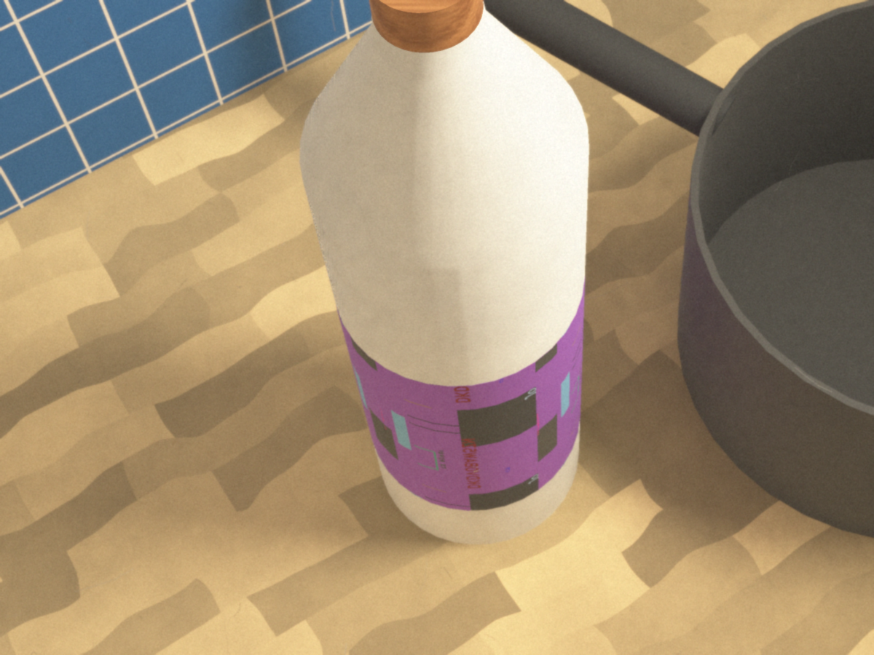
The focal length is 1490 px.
The straight-line distance between pixel (816, 153) and the bottle at (457, 261) is 32.5cm.
The segment joining pixel (628, 66) and pixel (483, 426) has a length of 16.9cm.
distance from pixel (403, 217) to pixel (784, 485) is roughly 26.8cm
In the real scene, pixel (52, 316) and pixel (724, 221) are separated by 32.0cm, point to point.
The estimated depth of pixel (724, 221) from the camera is 69.6cm.
Along the camera's viewing axis, the bottle at (457, 261) is 42.9cm out.
From the lens, pixel (52, 316) is about 70.3cm away.
